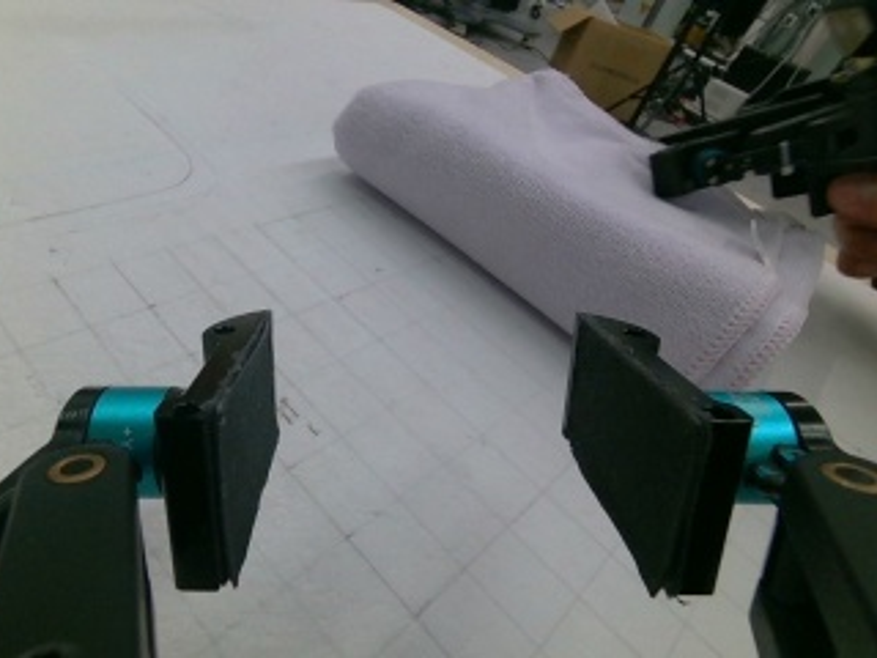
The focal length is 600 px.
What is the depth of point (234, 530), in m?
0.076
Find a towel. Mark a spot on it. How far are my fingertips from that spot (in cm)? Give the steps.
Where the fingertips would meet: at (415, 368), depth ≈ 11.4 cm
Towel: at (511, 165), depth ≈ 23.4 cm
Forward = object depth - fingertip depth = 23.4 - 11.4 = 12.0 cm
Right of the fingertips ≈ 4.8 cm
Down from the fingertips ≈ -7.2 cm
Straight-line distance = sqrt(forward^2 + right^2 + down^2) = sqrt(12.0^2 + 4.8^2 + (-7.2)^2) = 14.8 cm
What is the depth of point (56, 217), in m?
0.207
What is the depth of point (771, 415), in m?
0.077
